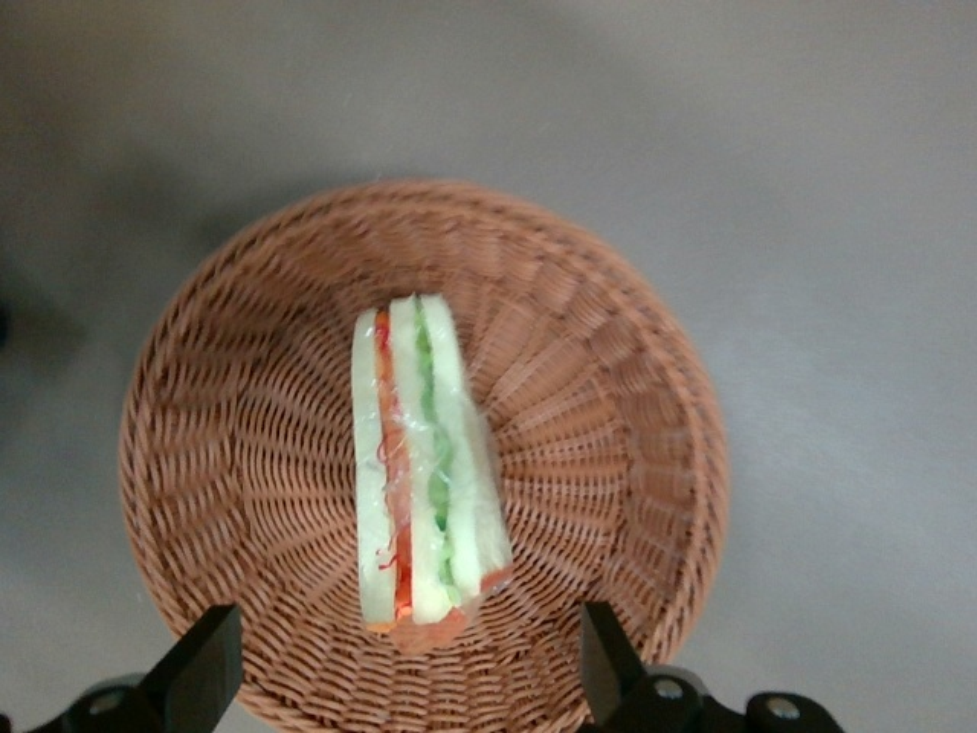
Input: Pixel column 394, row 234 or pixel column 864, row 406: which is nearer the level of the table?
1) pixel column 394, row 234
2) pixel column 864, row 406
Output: 2
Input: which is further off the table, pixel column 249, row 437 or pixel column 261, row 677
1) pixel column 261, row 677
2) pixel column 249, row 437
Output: 1
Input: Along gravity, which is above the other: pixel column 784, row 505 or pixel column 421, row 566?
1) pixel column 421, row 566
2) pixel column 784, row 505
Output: 1
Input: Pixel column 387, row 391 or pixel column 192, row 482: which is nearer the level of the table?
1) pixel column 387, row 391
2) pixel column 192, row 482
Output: 2
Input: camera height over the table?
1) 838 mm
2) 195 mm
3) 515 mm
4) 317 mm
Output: 4
